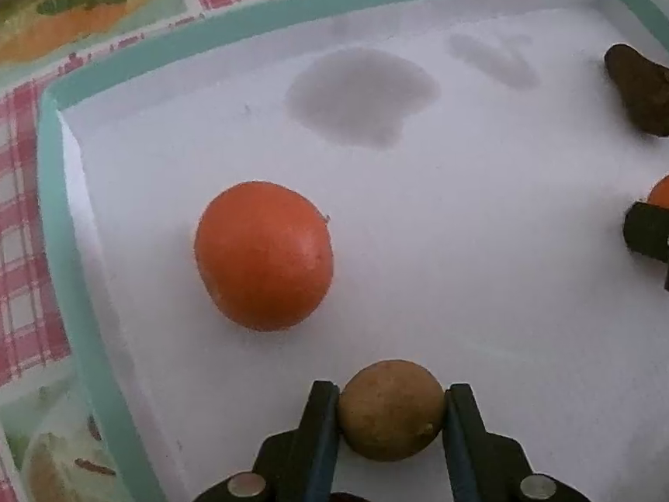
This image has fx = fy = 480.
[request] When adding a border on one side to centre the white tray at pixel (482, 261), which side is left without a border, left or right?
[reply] left
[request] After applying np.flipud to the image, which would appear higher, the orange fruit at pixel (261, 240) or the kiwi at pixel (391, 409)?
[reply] the kiwi
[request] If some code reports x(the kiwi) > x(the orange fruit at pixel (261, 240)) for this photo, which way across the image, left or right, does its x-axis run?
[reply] right
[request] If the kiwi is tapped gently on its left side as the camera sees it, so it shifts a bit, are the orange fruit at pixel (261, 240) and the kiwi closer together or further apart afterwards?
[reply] further apart
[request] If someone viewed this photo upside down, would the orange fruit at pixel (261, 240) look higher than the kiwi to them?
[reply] no
